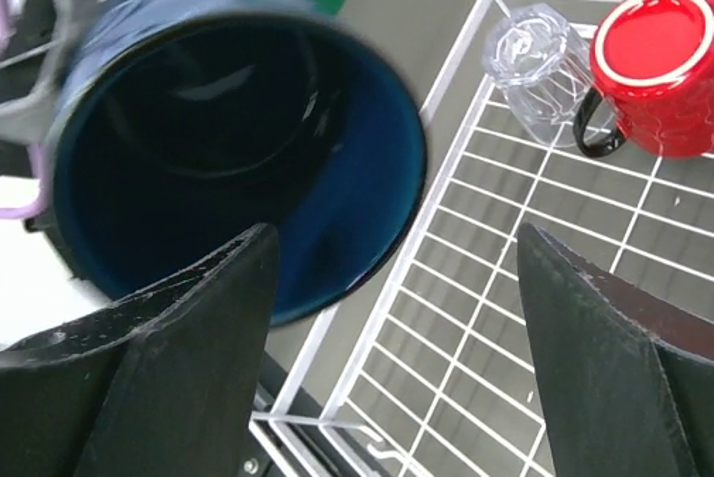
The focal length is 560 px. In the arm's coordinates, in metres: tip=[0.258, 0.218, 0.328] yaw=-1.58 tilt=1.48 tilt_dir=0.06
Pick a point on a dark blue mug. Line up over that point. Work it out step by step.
Dark blue mug: pixel (221, 109)
Where the gripper would land: (673, 403)
Gap right in the picture ≈ -0.057 m
Gap up in the picture ≈ 0.052 m
Picture right, in the arm's axes = (cos(yaw), sin(yaw)) = (cos(-1.58), sin(-1.58)) = (-0.009, -1.000)
Picture up, in the arm's axes = (-sin(yaw), cos(yaw)) = (1.000, -0.009)
Move = gap right × picture right + gap up × picture up = -0.057 × (-0.009, -1.000) + 0.052 × (1.000, -0.009) = (0.053, 0.057) m
Goal = tip + move = (0.258, 0.218) + (0.053, 0.057) = (0.311, 0.275) m
Distance to move = √(0.053² + 0.057²) = 0.078 m
Lined up before moving (within 0.02 m)? 0.078 ≥ 0.02, so no
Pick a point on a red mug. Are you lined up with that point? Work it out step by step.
Red mug: pixel (668, 60)
Where the gripper would land: (673, 403)
Gap right in the picture ≈ 0.069 m
Gap up in the picture ≈ 0.163 m
Picture right, in the arm's axes = (cos(yaw), sin(yaw)) = (cos(-1.58), sin(-1.58)) = (-0.009, -1.000)
Picture up, in the arm's axes = (-sin(yaw), cos(yaw)) = (1.000, -0.009)
Move = gap right × picture right + gap up × picture up = 0.069 × (-0.009, -1.000) + 0.163 × (1.000, -0.009) = (0.162, -0.070) m
Goal = tip + move = (0.258, 0.218) + (0.162, -0.070) = (0.420, 0.148) m
Distance to move = √(0.162² + (-0.070)²) = 0.176 m
Lined up (within 0.02 m)? 0.176 ≥ 0.02, so no
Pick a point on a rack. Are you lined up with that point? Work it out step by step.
Rack: pixel (434, 392)
Where the gripper would land: (673, 403)
Gap right in the picture ≈ -0.188 m
Gap up in the picture ≈ 0.027 m
Picture right, in the arm's axes = (cos(yaw), sin(yaw)) = (cos(-1.58), sin(-1.58)) = (-0.009, -1.000)
Picture up, in the arm's axes = (-sin(yaw), cos(yaw)) = (1.000, -0.009)
Move = gap right × picture right + gap up × picture up = -0.188 × (-0.009, -1.000) + 0.027 × (1.000, -0.009) = (0.029, 0.188) m
Goal = tip + move = (0.258, 0.218) + (0.029, 0.188) = (0.287, 0.406) m
Distance to move = √(0.029² + 0.188²) = 0.190 m
Lined up (within 0.02 m)? 0.190 ≥ 0.02, so no
